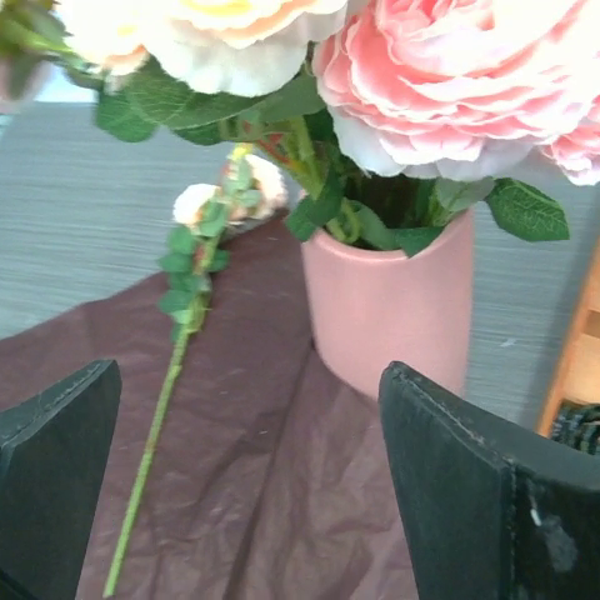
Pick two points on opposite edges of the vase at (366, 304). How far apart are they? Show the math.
True span ≈ 9.8 cm
Edge pixels: (309, 305), (472, 303)
Span in the image = √((472 − 309)² + (305 − 303)²) = 163 px
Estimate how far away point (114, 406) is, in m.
0.145
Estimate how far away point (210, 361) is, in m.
0.564
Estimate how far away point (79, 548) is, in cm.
11.7
